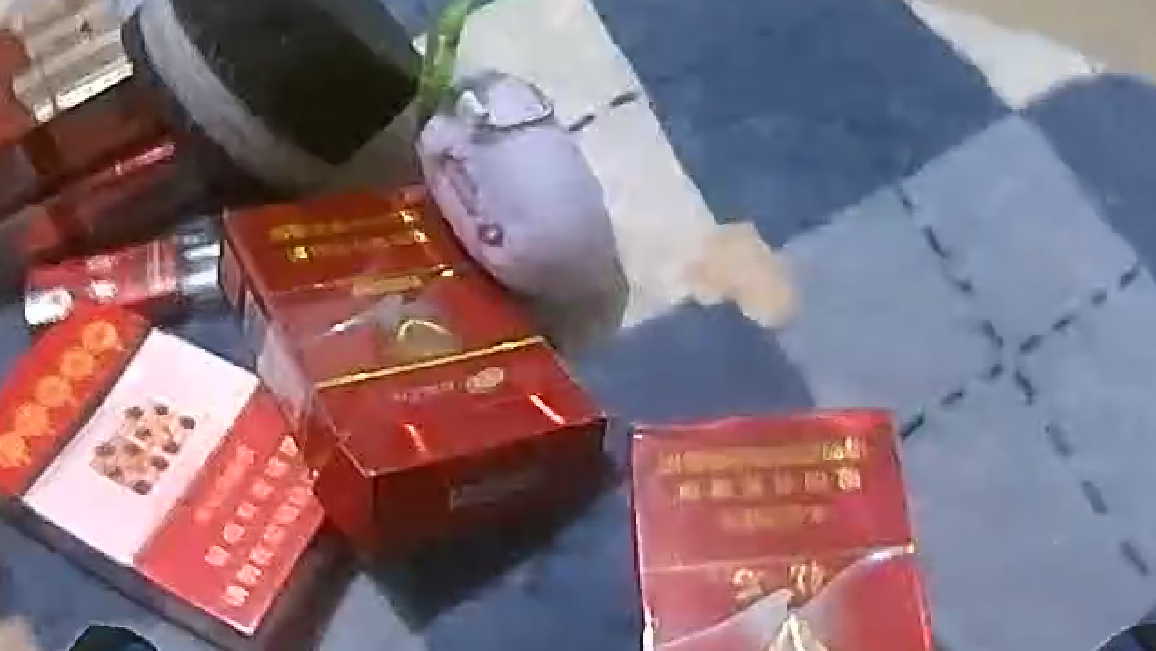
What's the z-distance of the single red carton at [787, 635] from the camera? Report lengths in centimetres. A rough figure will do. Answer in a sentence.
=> The distance from the camera to the single red carton at [787, 635] is 21 centimetres.
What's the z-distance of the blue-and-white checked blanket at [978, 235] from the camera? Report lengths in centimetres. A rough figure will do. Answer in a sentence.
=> The distance from the camera to the blue-and-white checked blanket at [978, 235] is 29 centimetres.
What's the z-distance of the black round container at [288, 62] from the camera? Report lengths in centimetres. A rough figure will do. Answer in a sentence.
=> The distance from the camera to the black round container at [288, 62] is 26 centimetres.
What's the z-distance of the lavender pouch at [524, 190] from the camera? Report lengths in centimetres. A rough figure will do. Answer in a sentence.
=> The distance from the camera to the lavender pouch at [524, 190] is 26 centimetres.
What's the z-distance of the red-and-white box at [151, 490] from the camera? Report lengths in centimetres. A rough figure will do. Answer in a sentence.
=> The distance from the camera to the red-and-white box at [151, 490] is 23 centimetres.
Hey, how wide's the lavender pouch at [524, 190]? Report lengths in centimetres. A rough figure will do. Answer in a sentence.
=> To fit around the lavender pouch at [524, 190], the fingers should spread 3 centimetres.
